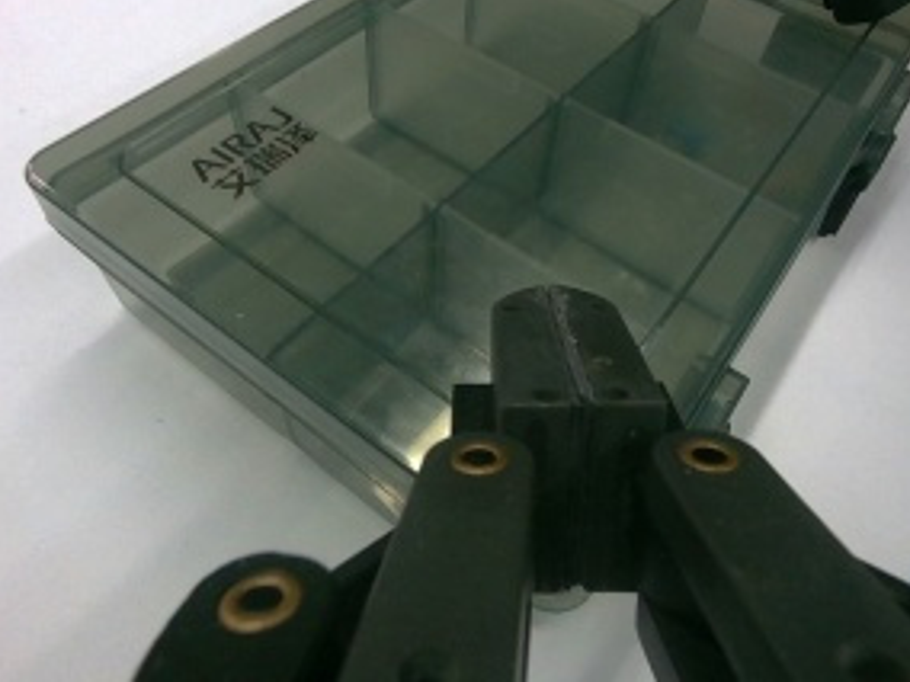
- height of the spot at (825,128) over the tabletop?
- 1.7 in
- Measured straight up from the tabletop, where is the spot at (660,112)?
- 0.7 in
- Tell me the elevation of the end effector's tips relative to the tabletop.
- 2.1 in
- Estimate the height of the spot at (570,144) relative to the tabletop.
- 1.3 in
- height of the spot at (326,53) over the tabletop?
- 1.3 in
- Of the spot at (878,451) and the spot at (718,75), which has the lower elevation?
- the spot at (878,451)
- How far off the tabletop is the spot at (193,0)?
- 0.0 in
